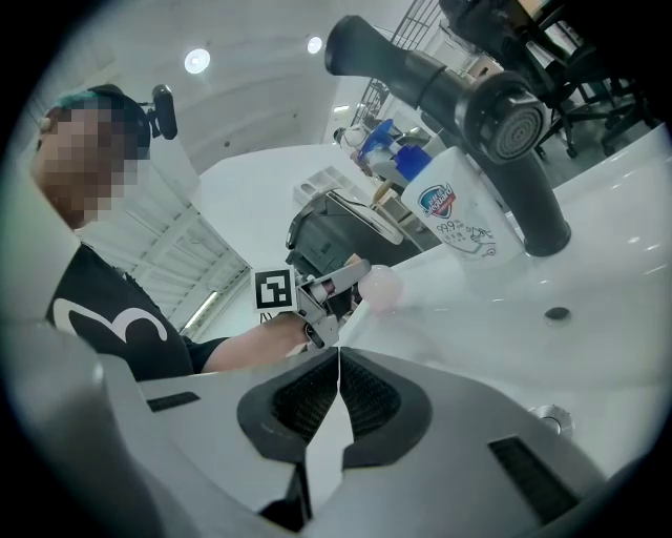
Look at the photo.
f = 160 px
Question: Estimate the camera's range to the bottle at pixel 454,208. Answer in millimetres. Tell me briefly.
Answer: Looking through the camera, the bottle at pixel 454,208 is about 109mm away.

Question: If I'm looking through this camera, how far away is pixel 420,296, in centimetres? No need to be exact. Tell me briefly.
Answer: Measured from the camera, pixel 420,296 is 21cm away.

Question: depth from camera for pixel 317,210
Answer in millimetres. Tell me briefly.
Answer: From the lens, pixel 317,210 is about 1162mm away.

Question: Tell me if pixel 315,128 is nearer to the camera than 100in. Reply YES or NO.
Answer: NO

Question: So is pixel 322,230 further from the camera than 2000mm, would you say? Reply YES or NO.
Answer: NO

